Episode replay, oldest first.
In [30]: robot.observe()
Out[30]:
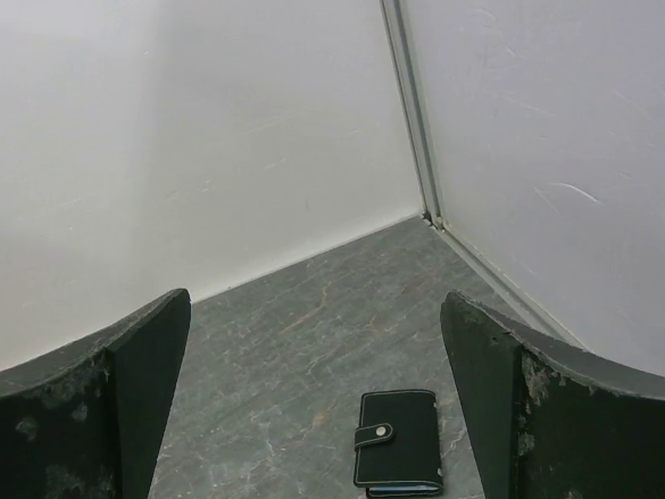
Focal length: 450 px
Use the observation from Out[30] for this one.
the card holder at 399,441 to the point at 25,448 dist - 41.0 cm
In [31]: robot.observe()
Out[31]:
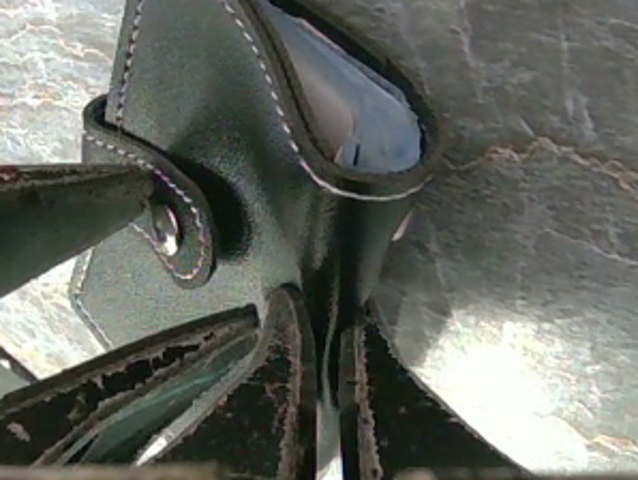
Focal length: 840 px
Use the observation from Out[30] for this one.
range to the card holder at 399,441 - 42.9 cm
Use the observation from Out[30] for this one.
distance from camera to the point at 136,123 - 65.4 cm
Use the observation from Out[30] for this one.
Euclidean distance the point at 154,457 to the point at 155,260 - 69.1 cm
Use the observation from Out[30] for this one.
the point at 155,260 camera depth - 75.8 cm
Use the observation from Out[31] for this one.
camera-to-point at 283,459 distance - 8.0 cm
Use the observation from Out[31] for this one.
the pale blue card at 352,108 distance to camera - 12.2 cm
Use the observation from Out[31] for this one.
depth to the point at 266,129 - 11.8 cm
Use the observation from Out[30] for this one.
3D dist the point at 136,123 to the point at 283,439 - 49.3 cm
